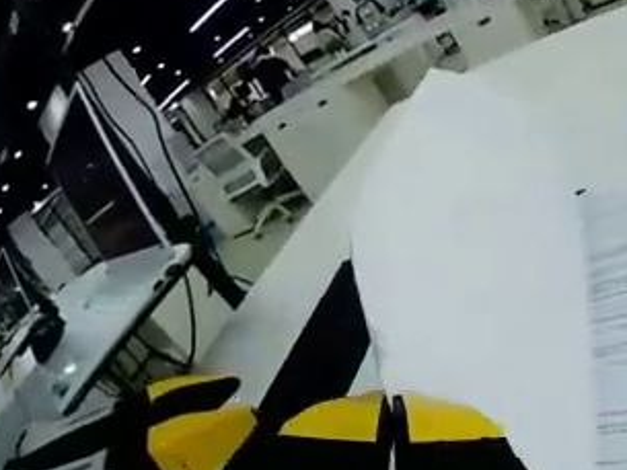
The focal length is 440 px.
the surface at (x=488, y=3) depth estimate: 2.21 m.
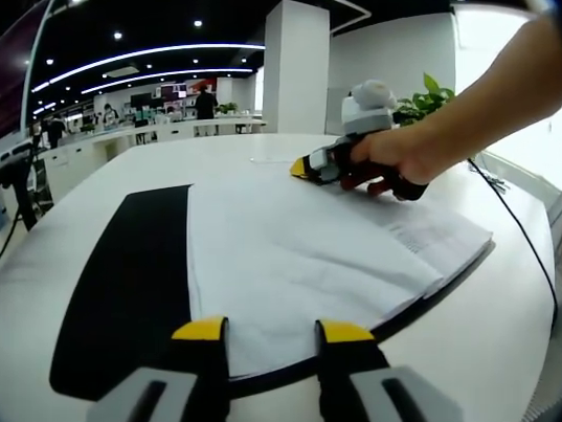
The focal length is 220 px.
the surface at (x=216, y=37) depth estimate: 3.65 m.
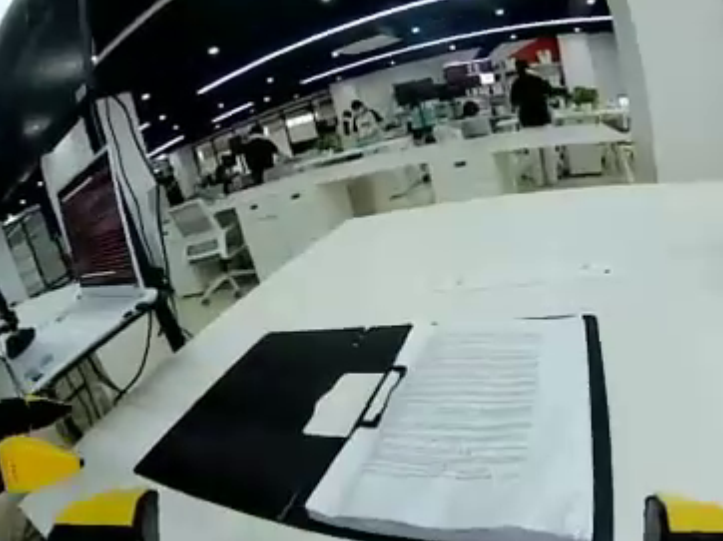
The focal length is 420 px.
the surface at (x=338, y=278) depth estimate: 0.82 m.
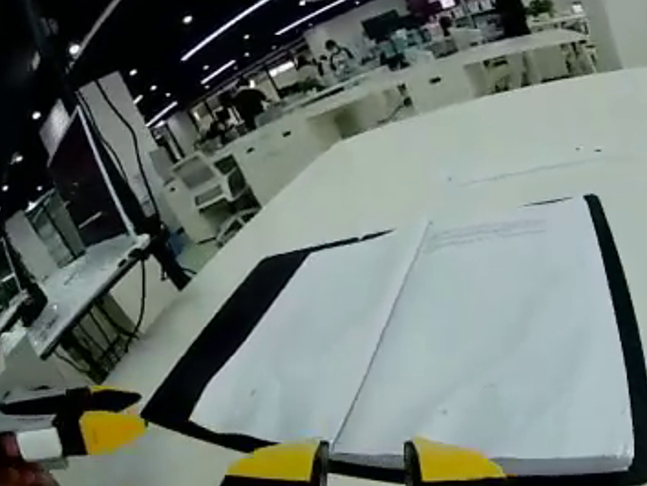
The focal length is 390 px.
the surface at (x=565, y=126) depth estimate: 0.54 m.
